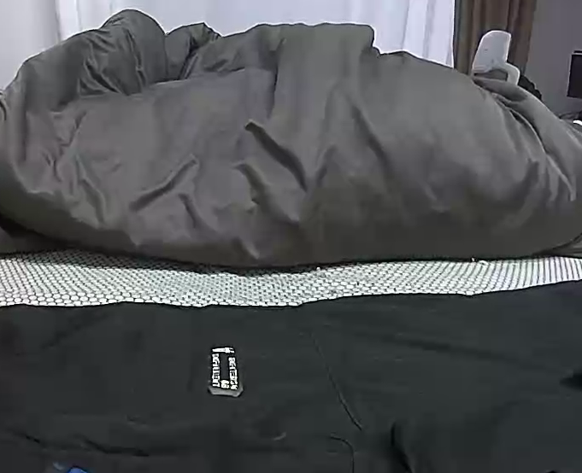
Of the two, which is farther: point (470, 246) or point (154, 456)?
point (470, 246)

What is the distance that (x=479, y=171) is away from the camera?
737mm

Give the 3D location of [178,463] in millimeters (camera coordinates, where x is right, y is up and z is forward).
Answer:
(-64, -123, 266)

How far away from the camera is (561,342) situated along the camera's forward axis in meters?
0.45

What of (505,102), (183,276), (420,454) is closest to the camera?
(420,454)

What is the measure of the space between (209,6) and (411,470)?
1.90 metres

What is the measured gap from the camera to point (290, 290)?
0.63m

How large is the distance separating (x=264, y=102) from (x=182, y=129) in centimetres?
13.4

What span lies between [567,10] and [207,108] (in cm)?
411.6

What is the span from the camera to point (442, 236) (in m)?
0.75

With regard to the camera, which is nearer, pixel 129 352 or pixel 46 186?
pixel 129 352

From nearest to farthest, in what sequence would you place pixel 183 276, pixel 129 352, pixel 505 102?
pixel 129 352
pixel 183 276
pixel 505 102

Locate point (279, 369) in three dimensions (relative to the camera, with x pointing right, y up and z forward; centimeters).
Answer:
(-1.0, -10.3, 39.9)

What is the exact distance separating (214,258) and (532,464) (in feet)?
1.67

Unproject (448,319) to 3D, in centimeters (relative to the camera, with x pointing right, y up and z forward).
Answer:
(15.9, -8.2, 50.8)

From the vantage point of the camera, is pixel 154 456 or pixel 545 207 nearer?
pixel 154 456

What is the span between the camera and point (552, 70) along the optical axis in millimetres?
3833

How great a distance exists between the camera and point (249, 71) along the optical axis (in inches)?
33.87

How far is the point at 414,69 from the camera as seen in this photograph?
823mm

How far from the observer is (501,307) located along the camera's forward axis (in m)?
0.55

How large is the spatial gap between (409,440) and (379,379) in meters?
0.12

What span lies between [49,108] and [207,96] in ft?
0.83

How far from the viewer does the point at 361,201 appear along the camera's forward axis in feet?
2.33
